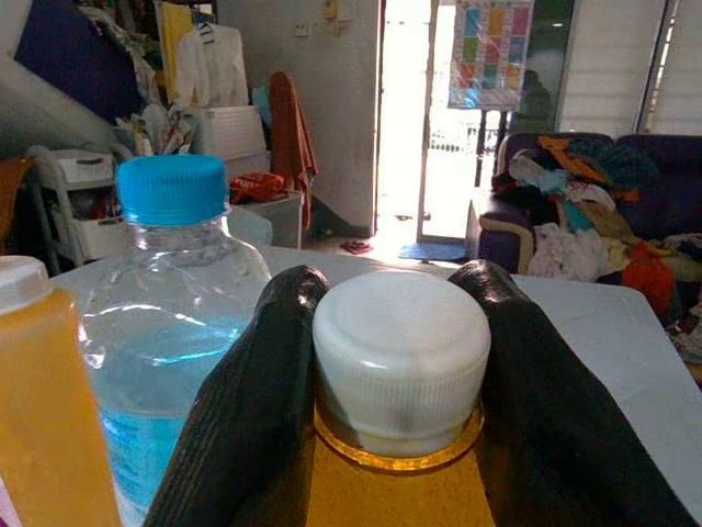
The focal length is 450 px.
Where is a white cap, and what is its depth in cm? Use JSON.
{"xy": [403, 337], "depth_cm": 6.5}
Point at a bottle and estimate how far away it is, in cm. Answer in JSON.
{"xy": [173, 304], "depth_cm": 12.8}
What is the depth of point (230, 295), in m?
0.134
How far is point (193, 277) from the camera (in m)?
0.129
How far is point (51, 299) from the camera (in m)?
0.186
